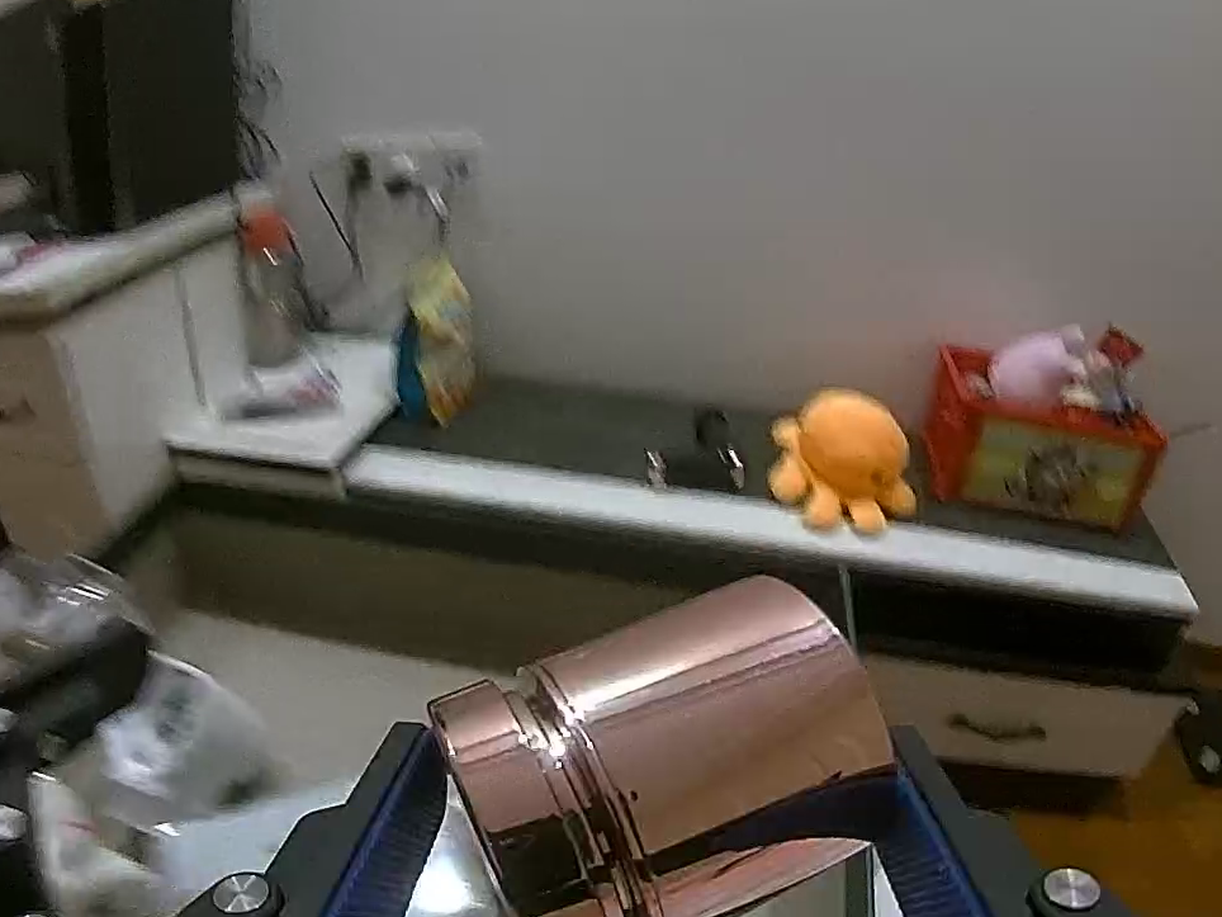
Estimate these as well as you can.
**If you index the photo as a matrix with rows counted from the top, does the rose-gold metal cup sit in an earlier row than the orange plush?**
No

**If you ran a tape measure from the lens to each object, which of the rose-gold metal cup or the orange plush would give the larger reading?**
The orange plush

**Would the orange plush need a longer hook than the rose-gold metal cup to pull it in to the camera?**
Yes

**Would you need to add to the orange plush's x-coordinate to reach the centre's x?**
No

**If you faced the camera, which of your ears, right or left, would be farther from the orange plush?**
Right

